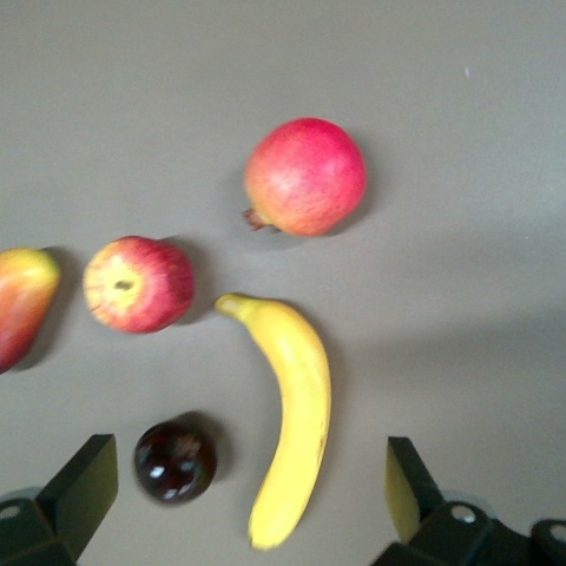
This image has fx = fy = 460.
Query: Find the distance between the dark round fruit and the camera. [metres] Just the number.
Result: 0.319
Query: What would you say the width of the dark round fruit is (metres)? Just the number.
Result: 0.055
